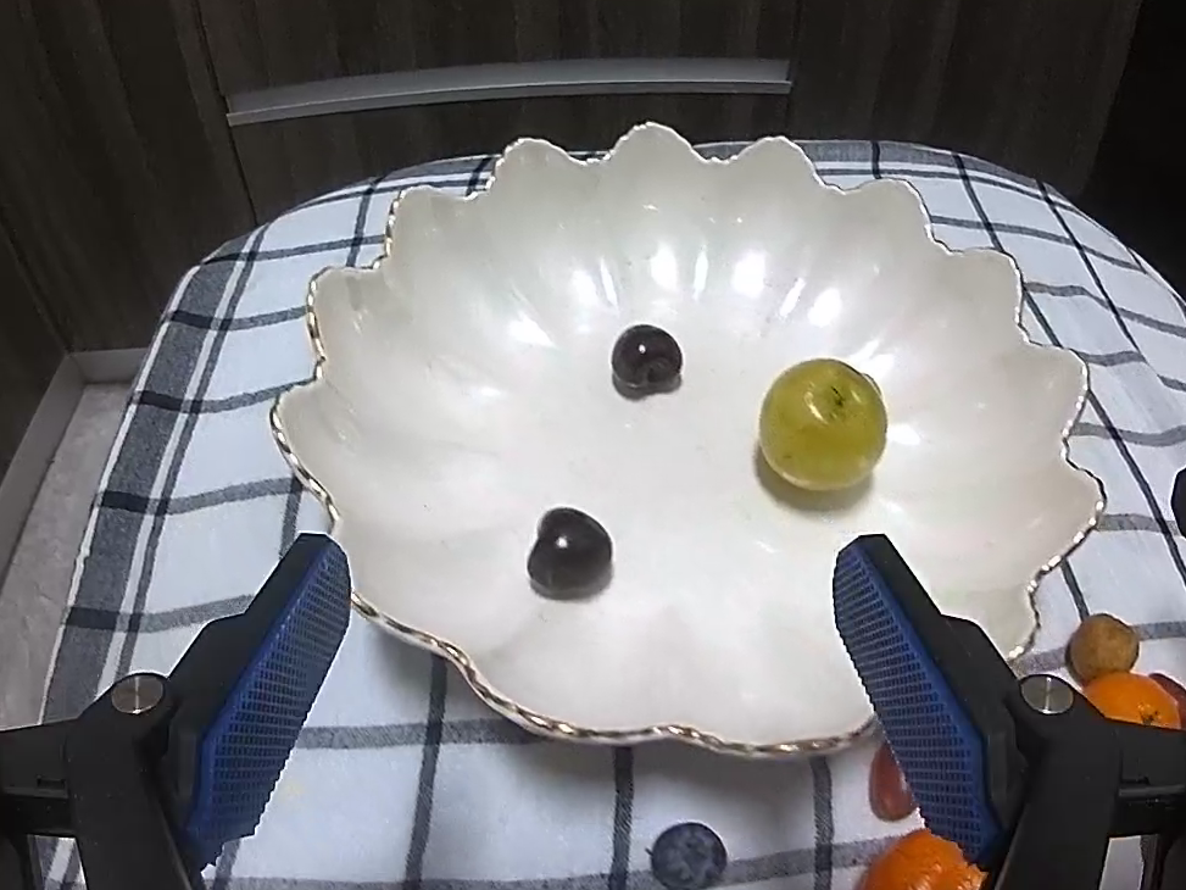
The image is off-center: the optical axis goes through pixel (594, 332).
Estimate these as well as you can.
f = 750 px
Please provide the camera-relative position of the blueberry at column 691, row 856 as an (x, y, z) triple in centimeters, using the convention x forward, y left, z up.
(17.4, -2.9, -14.4)

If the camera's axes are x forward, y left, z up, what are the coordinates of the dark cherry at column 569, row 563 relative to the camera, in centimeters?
(23.5, 0.6, -7.0)

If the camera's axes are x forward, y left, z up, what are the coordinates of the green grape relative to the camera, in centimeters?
(25.1, -8.0, -2.2)

